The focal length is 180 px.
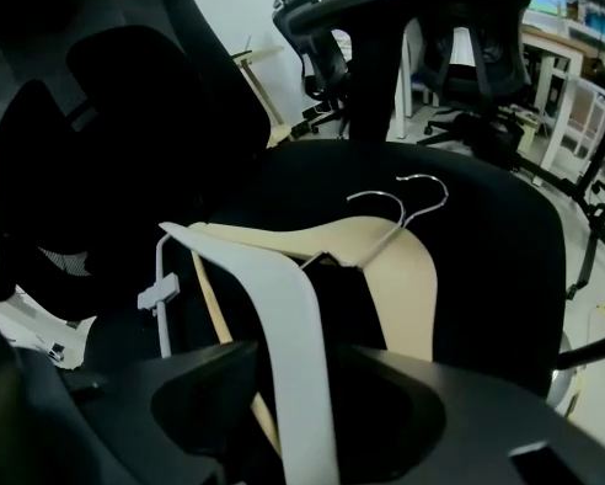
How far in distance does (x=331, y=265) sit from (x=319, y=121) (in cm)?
169.8

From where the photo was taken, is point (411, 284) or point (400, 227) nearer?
point (411, 284)

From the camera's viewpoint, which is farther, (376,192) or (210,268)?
(210,268)

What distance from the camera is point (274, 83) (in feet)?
3.895

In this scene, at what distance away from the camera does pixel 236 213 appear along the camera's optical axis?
22.5cm

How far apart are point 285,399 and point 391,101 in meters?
0.296

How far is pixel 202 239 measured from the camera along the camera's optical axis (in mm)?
159

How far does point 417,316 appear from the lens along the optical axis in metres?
0.092

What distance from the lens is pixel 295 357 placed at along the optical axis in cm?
9.0

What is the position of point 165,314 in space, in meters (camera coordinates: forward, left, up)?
(0.128, 0.115, -0.060)

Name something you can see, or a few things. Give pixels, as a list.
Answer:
- wooden hanger [400,267]
- white hanger [288,353]

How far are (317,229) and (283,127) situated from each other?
1.192m

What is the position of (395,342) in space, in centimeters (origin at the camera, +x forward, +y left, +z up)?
(8.9, -5.1, -5.5)

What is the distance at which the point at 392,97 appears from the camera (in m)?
0.180

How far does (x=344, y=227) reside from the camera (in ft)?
0.460

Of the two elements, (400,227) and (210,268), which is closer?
(400,227)

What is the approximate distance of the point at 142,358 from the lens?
15.7 cm

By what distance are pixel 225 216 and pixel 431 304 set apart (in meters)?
0.235
